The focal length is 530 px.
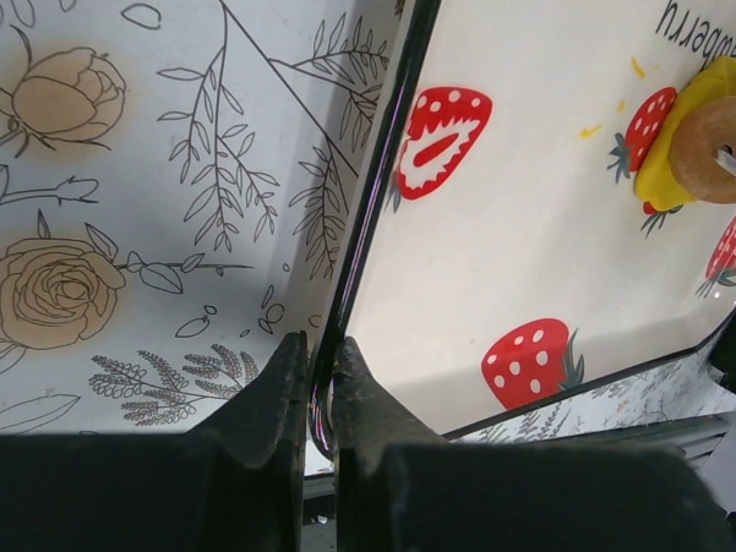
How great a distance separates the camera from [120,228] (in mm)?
106

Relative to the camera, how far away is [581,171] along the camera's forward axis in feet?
0.668

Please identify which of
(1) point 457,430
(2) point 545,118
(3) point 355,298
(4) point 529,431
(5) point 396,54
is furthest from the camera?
(4) point 529,431

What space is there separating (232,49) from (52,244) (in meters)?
0.053

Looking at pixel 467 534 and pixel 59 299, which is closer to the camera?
pixel 467 534

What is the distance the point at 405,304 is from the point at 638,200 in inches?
5.36

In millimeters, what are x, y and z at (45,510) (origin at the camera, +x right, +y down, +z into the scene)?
(-19, 14, 30)

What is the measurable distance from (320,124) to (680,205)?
0.741 ft

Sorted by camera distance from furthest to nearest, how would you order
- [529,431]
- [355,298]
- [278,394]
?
[529,431], [355,298], [278,394]

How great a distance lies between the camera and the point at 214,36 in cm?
10.1

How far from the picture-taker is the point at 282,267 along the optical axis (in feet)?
0.451

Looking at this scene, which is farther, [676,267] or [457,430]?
[676,267]

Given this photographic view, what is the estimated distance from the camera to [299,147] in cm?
12.4

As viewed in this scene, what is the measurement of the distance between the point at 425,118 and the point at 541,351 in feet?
0.495

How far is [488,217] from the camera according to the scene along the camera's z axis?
0.593 feet

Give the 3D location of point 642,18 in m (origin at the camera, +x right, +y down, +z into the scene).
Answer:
(0.092, -0.086, 0.183)

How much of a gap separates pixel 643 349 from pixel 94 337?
0.320 m

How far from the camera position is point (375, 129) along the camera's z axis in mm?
134

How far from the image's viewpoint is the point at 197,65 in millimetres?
101

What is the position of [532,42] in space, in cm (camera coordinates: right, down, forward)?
(4.7, -6.7, 15.5)

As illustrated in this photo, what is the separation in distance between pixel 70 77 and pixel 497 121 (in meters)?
0.117

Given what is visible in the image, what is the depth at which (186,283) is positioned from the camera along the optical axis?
12.1 centimetres
